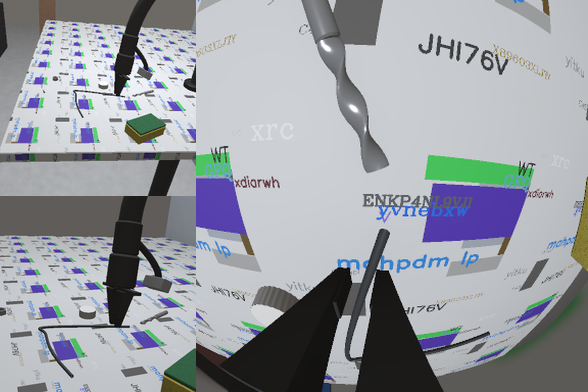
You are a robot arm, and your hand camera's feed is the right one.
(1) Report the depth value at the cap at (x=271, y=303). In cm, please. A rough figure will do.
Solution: Roughly 9 centimetres from the viewpoint.
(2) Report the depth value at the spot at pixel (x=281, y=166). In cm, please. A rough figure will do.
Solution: Roughly 7 centimetres from the viewpoint.
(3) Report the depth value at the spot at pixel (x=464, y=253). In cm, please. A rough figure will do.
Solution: Roughly 10 centimetres from the viewpoint.
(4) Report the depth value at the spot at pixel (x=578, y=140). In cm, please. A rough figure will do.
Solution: Roughly 8 centimetres from the viewpoint.
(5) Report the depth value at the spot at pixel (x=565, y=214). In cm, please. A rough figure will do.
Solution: Roughly 10 centimetres from the viewpoint.
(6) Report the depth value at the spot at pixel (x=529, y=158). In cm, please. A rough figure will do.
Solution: Roughly 8 centimetres from the viewpoint.
